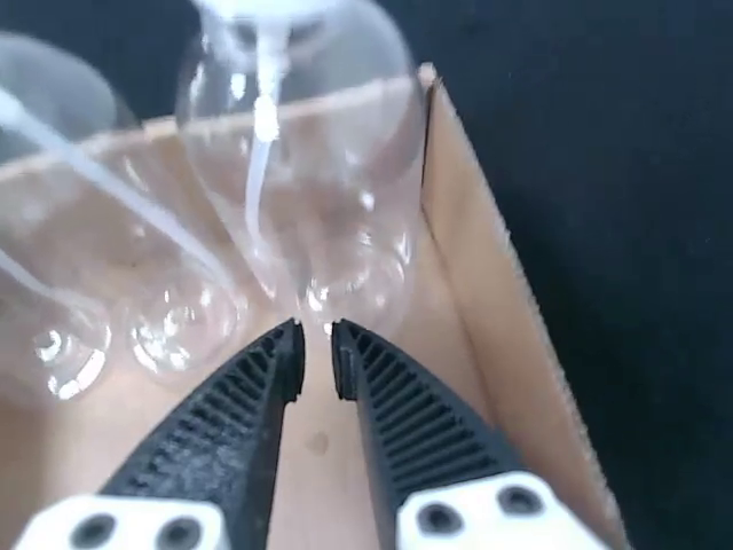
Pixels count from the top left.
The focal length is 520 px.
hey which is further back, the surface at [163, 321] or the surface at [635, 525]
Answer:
the surface at [163, 321]
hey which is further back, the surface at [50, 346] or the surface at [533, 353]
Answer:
the surface at [50, 346]
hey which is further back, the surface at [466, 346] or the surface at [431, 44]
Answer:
the surface at [431, 44]
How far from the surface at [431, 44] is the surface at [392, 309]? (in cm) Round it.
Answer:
approximately 11 cm
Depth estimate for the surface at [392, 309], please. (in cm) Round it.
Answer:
approximately 17 cm
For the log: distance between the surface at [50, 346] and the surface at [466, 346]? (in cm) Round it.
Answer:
approximately 13 cm
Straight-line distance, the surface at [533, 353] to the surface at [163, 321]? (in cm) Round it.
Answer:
approximately 12 cm
